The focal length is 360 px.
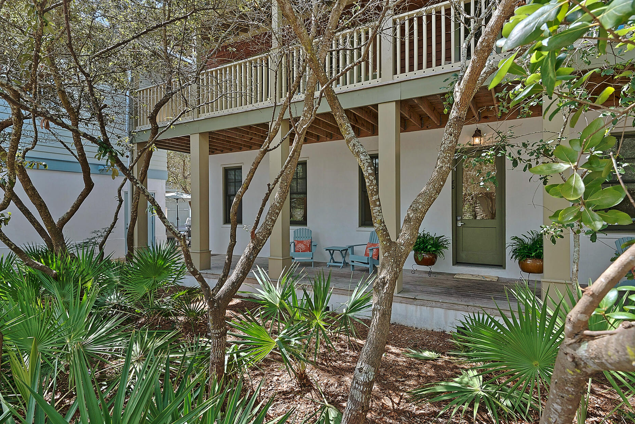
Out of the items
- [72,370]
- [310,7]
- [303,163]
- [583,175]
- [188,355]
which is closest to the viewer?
[583,175]

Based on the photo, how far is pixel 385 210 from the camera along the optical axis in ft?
17.6

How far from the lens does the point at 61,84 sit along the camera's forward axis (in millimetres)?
3922

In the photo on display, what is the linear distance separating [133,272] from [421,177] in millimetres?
5366

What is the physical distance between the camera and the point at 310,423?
2599mm

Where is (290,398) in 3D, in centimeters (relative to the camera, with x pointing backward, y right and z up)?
(-300, -22, -154)

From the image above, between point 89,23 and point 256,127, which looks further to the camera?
point 256,127

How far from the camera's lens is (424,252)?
6.78 meters

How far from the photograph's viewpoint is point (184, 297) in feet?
15.1

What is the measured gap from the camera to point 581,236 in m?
5.99

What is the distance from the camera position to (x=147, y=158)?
525 centimetres

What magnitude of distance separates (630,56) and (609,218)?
14.1 feet

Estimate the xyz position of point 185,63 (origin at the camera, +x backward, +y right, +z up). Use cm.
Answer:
(-615, -223, 250)

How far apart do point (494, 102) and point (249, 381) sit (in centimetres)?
507

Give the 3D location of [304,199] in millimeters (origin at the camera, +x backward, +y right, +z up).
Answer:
(-9130, -325, 313)

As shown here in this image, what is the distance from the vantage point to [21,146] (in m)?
8.65

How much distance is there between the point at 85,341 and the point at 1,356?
66 cm

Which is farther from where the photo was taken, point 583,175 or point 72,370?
point 72,370

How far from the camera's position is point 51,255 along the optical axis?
461cm

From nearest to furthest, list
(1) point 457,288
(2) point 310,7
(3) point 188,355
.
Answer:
1. (3) point 188,355
2. (2) point 310,7
3. (1) point 457,288

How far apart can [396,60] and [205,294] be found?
4.52 metres

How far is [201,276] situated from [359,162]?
5.30 ft

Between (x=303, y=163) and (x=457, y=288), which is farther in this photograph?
(x=303, y=163)
